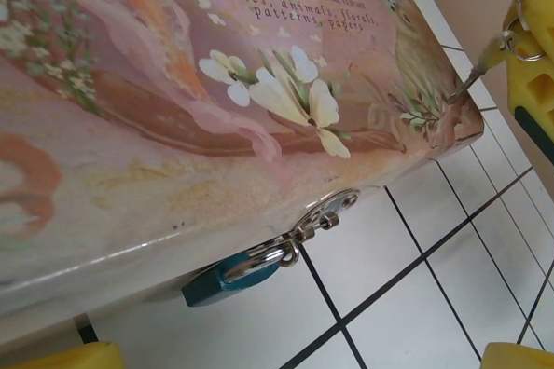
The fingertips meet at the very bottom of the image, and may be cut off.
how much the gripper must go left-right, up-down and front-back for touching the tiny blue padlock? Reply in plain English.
Approximately 2.4 cm left, 0.7 cm up and 2.5 cm forward.
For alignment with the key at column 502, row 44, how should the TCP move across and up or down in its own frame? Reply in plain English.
The in-plane displacement from the gripper axis to the key at column 502, row 44 amounts to 7.1 cm right and 7.2 cm up.
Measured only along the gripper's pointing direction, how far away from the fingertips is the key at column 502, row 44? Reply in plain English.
Roughly 7.6 cm ahead of the tips.
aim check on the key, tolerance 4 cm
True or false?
False.
